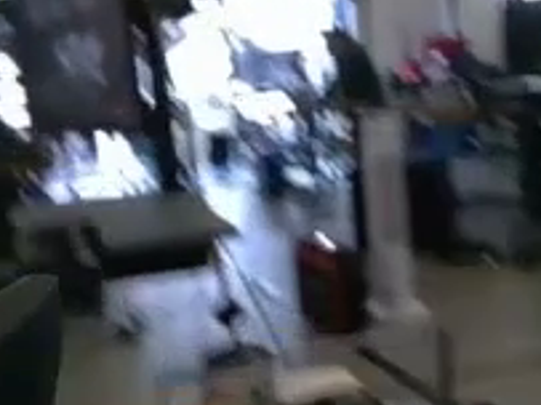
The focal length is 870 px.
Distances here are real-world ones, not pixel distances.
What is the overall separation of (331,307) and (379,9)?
1572 millimetres

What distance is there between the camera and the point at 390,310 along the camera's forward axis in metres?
3.883

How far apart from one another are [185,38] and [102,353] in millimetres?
2098

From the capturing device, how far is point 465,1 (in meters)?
4.419

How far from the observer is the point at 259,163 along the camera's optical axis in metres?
4.924

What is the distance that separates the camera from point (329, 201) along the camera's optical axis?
4952 mm

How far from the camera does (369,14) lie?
4.393 meters

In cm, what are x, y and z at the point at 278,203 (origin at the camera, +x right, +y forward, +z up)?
(4.4, 510.2, -0.2)

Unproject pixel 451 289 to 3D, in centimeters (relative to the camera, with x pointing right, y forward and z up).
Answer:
(87.9, 425.3, -41.6)

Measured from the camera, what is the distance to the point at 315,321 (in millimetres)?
3954

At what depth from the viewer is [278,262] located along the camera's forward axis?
4545 mm

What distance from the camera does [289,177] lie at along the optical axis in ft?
16.242

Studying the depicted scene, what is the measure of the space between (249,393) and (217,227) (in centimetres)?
52.2

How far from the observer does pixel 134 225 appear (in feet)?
3.978

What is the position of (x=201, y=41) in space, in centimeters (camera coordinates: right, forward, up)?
(-38.8, 476.9, 90.2)
